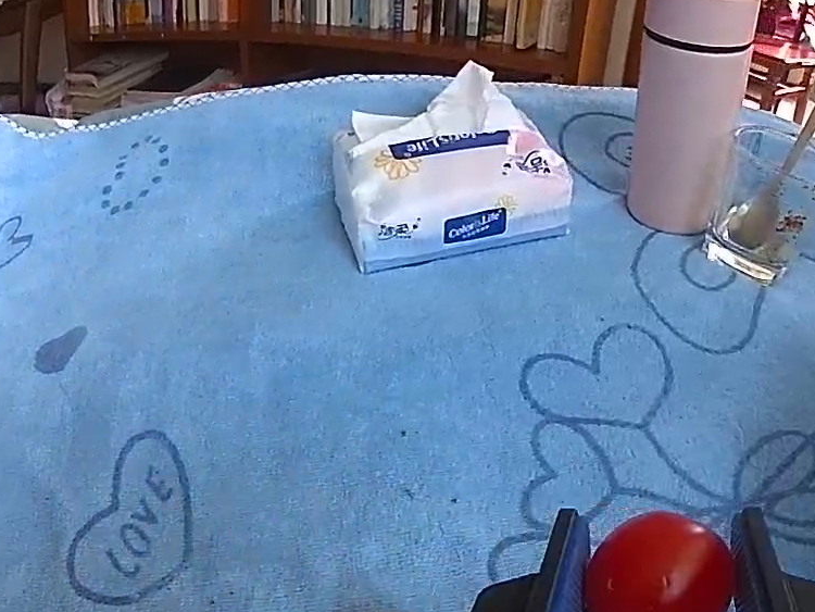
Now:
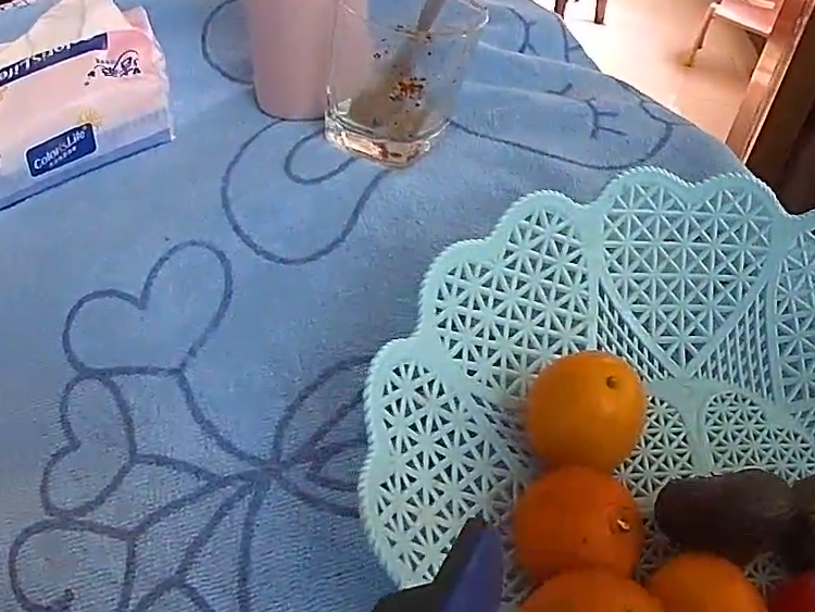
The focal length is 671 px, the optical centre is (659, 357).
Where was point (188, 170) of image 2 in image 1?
[596, 262]
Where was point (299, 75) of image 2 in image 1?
[679, 196]
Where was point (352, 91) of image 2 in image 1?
[732, 217]
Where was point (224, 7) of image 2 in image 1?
[575, 120]
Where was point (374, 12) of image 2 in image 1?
[757, 156]
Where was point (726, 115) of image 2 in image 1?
out of view
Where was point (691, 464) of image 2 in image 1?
out of view
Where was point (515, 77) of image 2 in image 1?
out of view
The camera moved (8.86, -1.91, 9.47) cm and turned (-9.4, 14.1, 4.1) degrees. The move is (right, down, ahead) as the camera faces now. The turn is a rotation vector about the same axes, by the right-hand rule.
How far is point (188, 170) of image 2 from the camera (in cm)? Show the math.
Match in image 1: (596, 262)
Lens distortion: too large to triangulate
Depth ≈ 24.6 cm
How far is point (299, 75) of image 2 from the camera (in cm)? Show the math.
Match in image 1: (679, 196)
Lens distortion: too large to triangulate
Depth ≈ 27.7 cm
